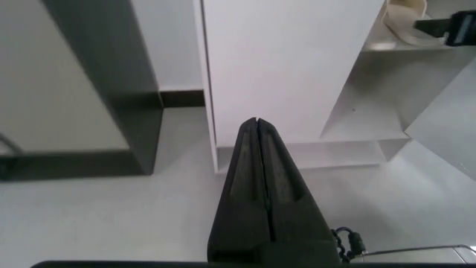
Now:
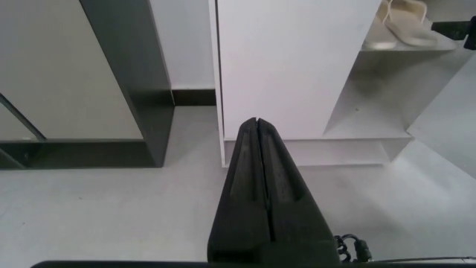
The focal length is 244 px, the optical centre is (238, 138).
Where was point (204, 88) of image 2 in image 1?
[195, 88]
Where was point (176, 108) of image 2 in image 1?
[165, 110]
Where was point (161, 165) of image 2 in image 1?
[151, 172]
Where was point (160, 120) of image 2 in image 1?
[147, 125]
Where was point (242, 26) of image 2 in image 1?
[234, 27]
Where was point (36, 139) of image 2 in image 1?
[12, 153]
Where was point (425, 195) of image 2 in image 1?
[422, 195]
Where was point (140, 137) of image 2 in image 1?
[125, 146]
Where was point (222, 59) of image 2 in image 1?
[212, 63]
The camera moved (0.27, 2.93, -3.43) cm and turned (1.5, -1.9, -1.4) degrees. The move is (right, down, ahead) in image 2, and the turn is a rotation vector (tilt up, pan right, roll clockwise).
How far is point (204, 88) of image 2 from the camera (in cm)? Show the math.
Same point in image 1: (195, 88)
Lens distortion: small
Corrected for the turn = (195, 88) rotated by (-1.5, 1.9, 1.4) degrees = (205, 94)
Disparity in y = 94 - 88 = 6 px, too small to triangulate
Depth by eye ~ 85.9 cm
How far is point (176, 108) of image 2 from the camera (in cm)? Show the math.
Same point in image 1: (165, 110)
Lens distortion: small
Corrected for the turn = (165, 110) rotated by (-1.5, 1.9, 1.4) degrees = (175, 115)
Disparity in y = 115 - 108 = 7 px, too small to triangulate
Depth by eye ~ 89.5 cm
